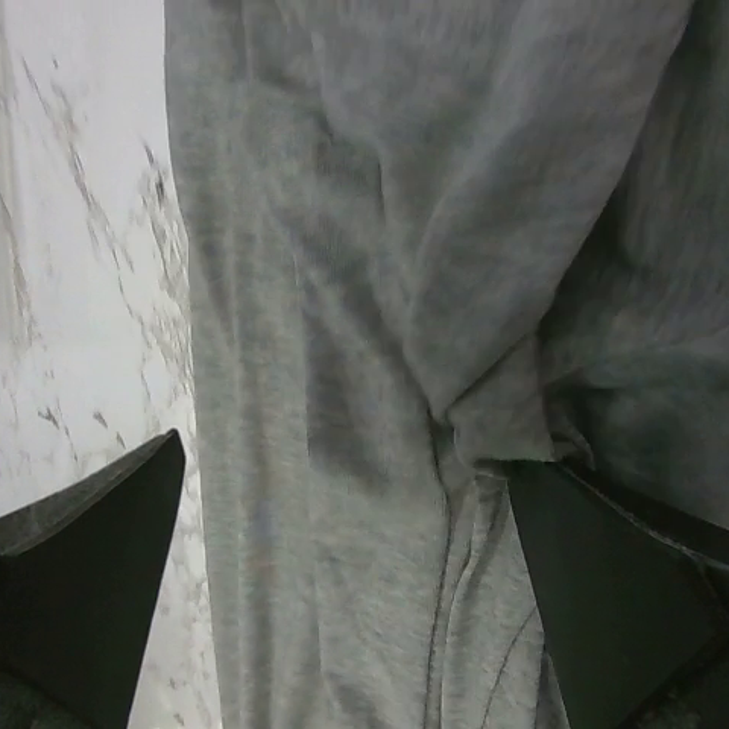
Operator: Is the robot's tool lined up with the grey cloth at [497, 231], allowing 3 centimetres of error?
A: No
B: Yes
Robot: A
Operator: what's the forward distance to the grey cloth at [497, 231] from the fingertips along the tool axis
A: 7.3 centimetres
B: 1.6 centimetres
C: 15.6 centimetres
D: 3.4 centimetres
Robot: B
